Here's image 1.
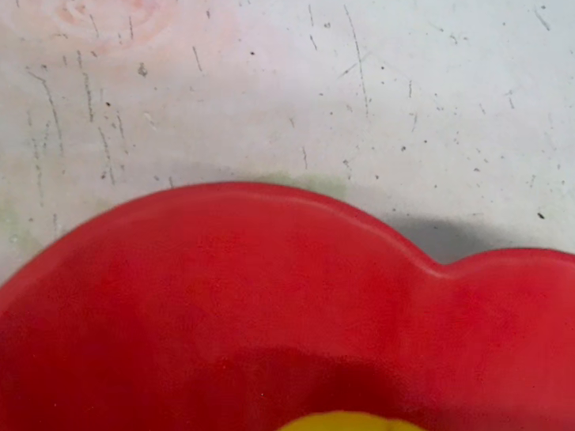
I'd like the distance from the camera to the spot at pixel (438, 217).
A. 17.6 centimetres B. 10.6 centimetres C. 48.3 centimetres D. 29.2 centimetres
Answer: A. 17.6 centimetres
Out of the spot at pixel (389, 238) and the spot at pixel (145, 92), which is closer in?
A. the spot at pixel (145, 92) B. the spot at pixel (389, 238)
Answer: B. the spot at pixel (389, 238)
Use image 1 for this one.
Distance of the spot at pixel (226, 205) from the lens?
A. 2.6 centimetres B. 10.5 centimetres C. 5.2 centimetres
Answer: B. 10.5 centimetres
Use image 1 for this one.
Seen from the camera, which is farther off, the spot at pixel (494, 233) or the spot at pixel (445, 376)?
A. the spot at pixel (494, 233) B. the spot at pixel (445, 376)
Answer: A. the spot at pixel (494, 233)
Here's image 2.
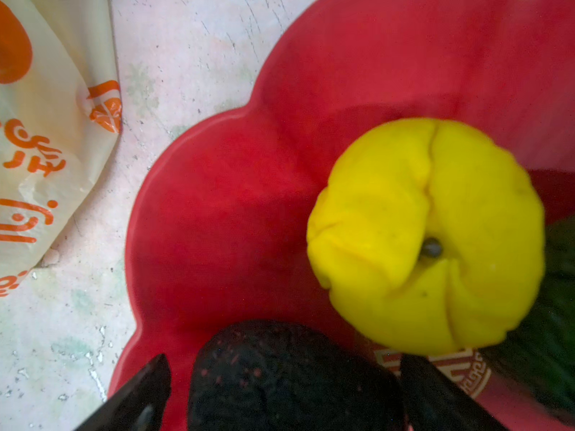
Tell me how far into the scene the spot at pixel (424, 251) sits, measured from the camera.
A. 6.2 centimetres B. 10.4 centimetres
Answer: A. 6.2 centimetres
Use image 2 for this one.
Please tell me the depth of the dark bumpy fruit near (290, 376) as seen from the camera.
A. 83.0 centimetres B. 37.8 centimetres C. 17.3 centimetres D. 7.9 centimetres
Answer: D. 7.9 centimetres
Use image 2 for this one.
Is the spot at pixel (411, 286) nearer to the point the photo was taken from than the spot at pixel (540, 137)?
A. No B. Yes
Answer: B. Yes
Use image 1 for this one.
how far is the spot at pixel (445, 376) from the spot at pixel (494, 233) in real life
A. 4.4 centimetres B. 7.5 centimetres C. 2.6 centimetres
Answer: B. 7.5 centimetres
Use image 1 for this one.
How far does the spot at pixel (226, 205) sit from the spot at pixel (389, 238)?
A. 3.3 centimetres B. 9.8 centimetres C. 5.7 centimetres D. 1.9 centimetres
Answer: A. 3.3 centimetres
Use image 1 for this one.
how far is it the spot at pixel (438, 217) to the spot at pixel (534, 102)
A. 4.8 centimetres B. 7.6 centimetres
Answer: B. 7.6 centimetres
